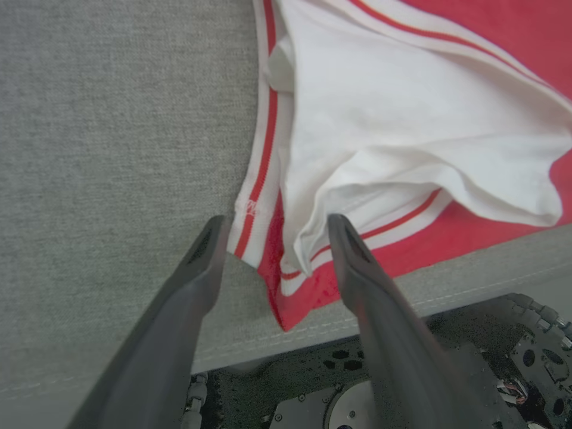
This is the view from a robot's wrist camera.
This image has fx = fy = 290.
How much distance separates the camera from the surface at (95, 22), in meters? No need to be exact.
Roughly 0.10 m

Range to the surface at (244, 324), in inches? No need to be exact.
Roughly 5 in

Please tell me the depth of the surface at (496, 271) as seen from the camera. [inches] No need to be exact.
Roughly 7 in

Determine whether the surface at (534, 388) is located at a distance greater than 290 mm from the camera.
Yes

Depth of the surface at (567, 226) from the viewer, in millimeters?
Roughly 189 mm

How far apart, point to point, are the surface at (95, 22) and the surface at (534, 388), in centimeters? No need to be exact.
Roughly 67 cm

